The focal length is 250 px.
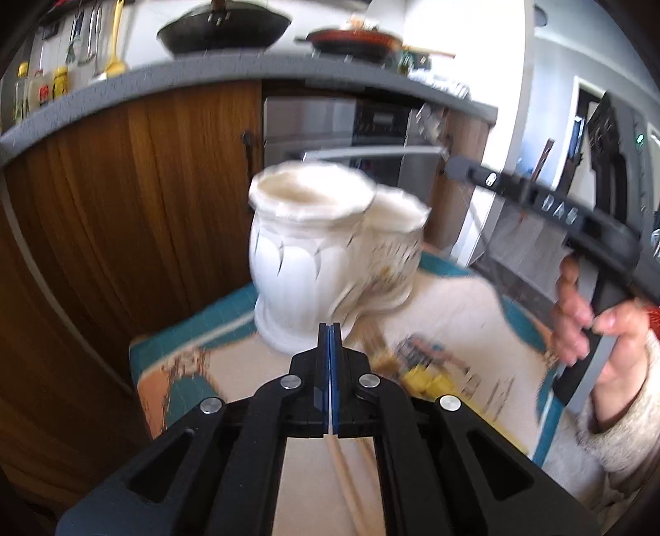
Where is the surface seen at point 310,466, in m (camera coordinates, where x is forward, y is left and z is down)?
(0.156, 0.013, 0.155)

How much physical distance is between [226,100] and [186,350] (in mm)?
353

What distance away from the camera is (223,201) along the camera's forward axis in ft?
1.341

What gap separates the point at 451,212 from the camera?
1006mm

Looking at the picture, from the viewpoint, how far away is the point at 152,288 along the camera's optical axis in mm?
401

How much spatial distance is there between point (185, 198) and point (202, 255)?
4.74 inches

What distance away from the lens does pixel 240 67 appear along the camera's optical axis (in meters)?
0.263

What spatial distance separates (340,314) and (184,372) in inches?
6.30

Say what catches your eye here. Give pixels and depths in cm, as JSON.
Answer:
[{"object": "wooden chopstick", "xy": [342, 474], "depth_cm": 15.2}, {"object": "patterned cloth", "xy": [454, 330], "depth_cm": 27.0}]

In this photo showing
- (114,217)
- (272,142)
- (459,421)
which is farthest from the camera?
(272,142)

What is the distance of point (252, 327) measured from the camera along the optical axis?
0.844 feet

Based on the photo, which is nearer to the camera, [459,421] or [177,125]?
[459,421]

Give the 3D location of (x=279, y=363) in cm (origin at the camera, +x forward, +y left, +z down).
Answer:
(22.9, 4.6, 8.9)

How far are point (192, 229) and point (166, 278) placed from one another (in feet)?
0.372

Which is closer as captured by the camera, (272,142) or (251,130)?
(251,130)

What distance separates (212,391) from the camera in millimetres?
193

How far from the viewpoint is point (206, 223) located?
41.1 centimetres

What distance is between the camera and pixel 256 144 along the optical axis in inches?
15.05
